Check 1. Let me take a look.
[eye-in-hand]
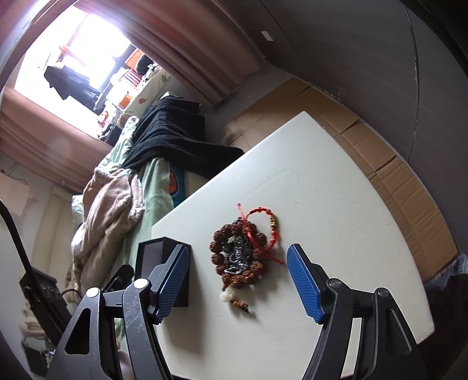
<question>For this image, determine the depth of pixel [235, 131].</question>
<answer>114.3 cm.</answer>
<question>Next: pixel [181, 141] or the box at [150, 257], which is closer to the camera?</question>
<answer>The box at [150, 257].</answer>
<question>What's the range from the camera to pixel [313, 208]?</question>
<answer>19.9 cm.</answer>
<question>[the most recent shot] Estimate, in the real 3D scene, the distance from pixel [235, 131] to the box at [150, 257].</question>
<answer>101.9 cm.</answer>
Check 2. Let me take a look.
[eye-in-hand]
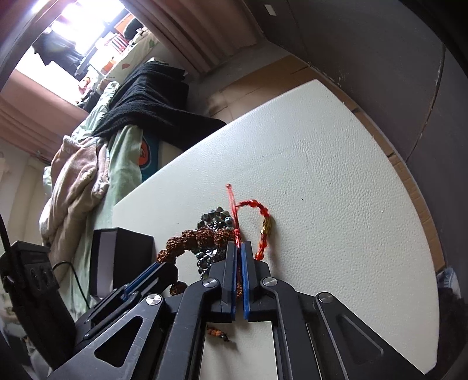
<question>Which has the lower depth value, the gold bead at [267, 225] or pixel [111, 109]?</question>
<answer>The gold bead at [267, 225].</answer>
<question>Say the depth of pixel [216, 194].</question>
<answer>19.7 cm.</answer>
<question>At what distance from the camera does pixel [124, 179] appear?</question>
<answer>40.3 cm.</answer>
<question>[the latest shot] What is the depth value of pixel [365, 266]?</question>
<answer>10.5 cm.</answer>
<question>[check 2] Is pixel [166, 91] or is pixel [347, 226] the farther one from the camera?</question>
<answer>Pixel [166, 91].</answer>
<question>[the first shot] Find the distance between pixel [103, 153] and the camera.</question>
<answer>145.1 cm.</answer>
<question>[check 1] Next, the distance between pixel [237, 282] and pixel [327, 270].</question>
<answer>10.7 cm.</answer>
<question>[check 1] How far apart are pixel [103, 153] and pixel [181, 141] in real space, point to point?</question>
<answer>134.6 cm.</answer>
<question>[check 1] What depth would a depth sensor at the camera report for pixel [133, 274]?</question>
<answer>16.4 cm.</answer>
